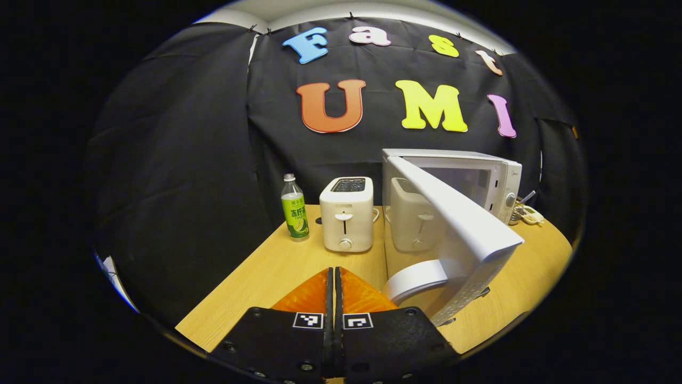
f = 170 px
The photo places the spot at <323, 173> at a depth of 27.5 inches.
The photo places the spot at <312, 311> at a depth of 2.9 inches.
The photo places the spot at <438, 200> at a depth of 4.2 inches.
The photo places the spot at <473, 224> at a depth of 2.8 inches.
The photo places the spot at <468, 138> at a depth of 23.1 inches.
